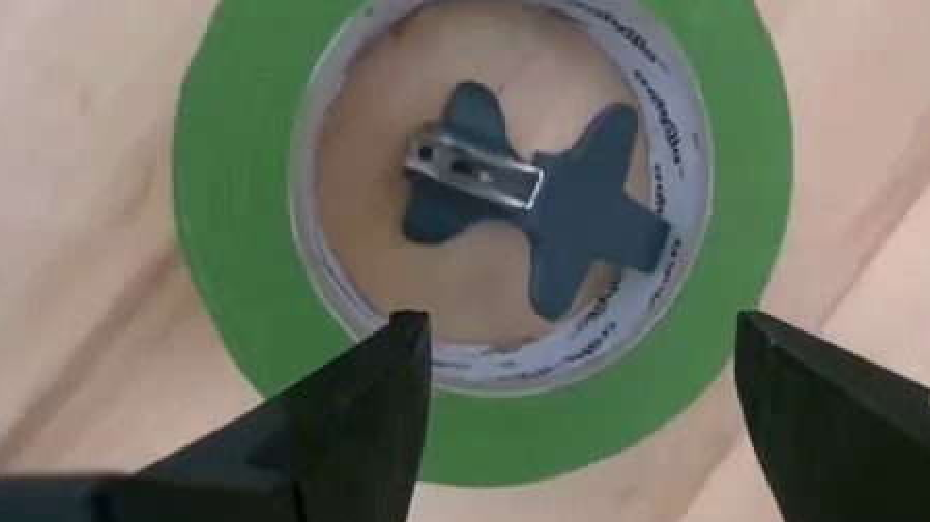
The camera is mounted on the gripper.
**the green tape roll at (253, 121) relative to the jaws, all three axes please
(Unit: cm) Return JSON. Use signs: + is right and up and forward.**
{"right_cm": -5.7, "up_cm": 3.4, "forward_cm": 1.6}

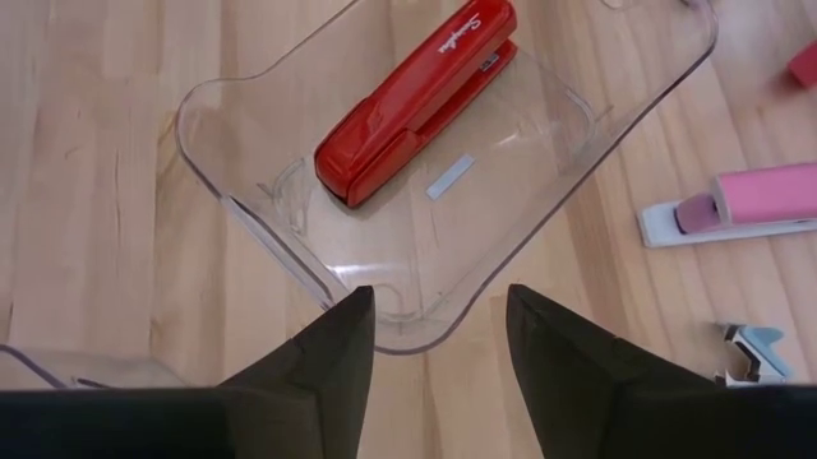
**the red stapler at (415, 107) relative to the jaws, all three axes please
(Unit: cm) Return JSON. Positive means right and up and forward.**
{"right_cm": -0.4, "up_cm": 3.8, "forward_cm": 17.3}

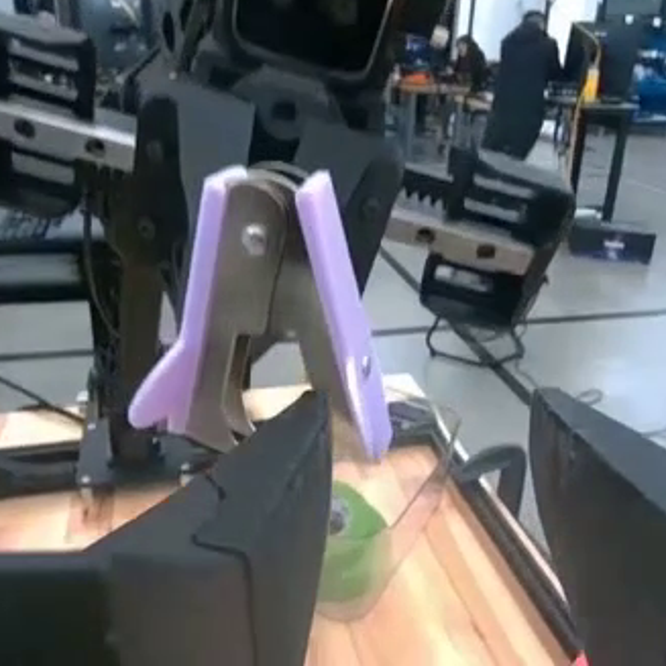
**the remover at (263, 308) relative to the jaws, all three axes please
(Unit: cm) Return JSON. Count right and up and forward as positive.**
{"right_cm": -2.9, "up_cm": 1.6, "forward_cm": 0.8}

